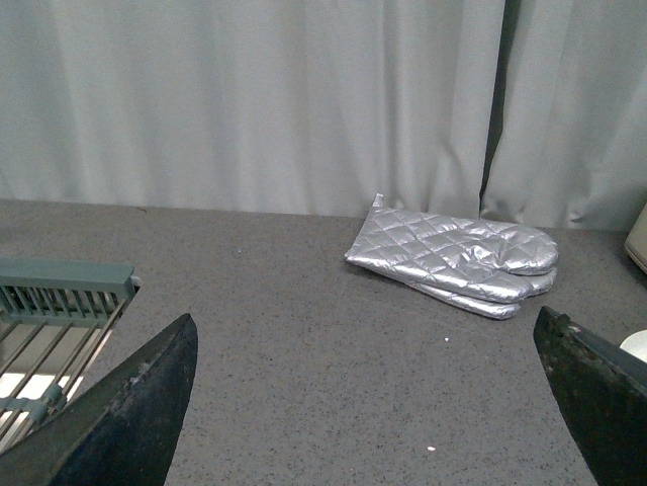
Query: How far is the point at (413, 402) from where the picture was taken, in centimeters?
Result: It's 37.8 centimeters away.
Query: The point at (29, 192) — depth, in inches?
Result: The camera is 26.1 inches from the point at (29, 192).
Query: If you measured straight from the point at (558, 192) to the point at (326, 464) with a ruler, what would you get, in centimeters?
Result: Approximately 55.3 centimeters.
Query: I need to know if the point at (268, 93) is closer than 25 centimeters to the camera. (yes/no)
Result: No
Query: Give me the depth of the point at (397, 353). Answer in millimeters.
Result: Approximately 426 millimeters.
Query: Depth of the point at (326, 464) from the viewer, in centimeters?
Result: The camera is 32.7 centimeters from the point at (326, 464).
